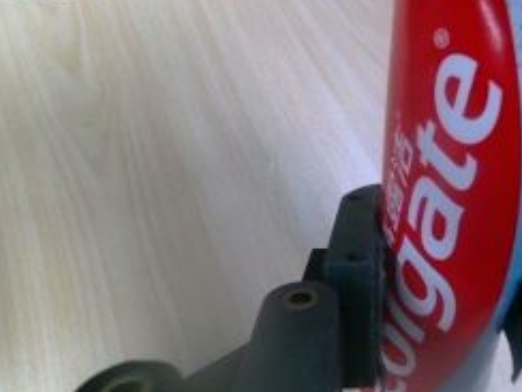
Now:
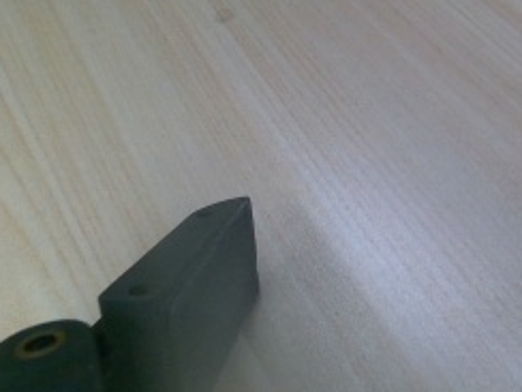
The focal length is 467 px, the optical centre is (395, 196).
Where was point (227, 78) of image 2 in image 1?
out of view
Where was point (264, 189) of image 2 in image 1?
out of view
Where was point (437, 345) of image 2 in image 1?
out of view
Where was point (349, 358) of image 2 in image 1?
out of view
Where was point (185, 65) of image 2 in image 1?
out of view
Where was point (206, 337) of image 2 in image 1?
on the gripper
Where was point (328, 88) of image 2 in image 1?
out of view
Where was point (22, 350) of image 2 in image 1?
on the gripper
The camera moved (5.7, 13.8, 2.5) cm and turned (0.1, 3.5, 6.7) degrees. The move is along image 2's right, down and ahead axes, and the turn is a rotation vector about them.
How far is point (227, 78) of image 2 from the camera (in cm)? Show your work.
Match in image 1: out of view, so can't triangulate
Depth by eye ≈ 13.5 cm
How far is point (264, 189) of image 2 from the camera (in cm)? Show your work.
Match in image 1: out of view, so can't triangulate
Depth by eye ≈ 11.7 cm
